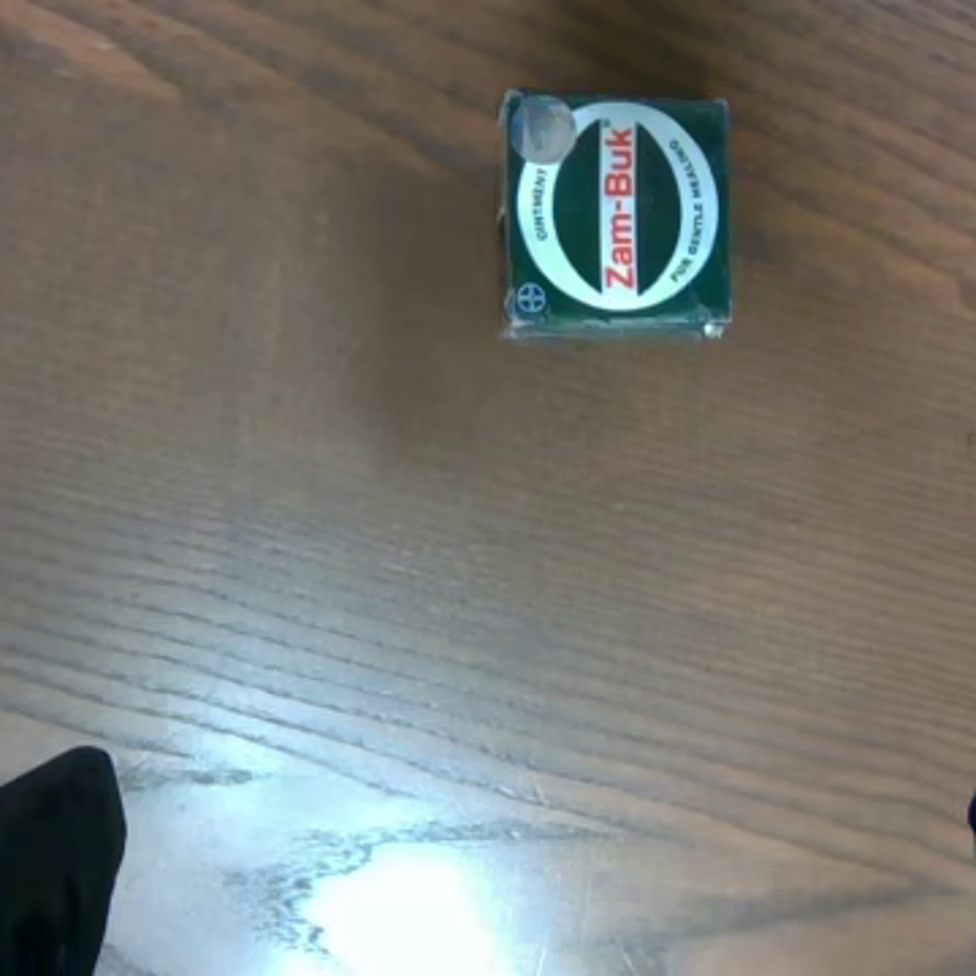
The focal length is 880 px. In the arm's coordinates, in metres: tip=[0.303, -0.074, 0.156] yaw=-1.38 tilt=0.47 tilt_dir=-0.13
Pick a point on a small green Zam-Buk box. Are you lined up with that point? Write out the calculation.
Small green Zam-Buk box: pixel (619, 161)
Where the gripper would land: (447, 598)
Error right in the picture ≈ 0.043 m
Error up in the picture ≈ 0.122 m
Picture right, in the arm's axes = (cos(yaw), sin(yaw)) = (cos(-1.38), sin(-1.38)) = (0.190, -0.982)
Picture up, in the arm's axes = (-sin(yaw), cos(yaw)) = (0.982, 0.190)
Move = error right · picture right + error up · picture up = 0.043 · (0.190, -0.982) + 0.122 · (0.982, 0.190) = (0.128, -0.019) m
Goal = tip + move = (0.303, -0.074) + (0.128, -0.019) = (0.431, -0.093) m
Length of the move = √(0.128² + (-0.019)²) = 0.129 m
Lined up (within 0.02 m)? 0.129 ≥ 0.02, so no
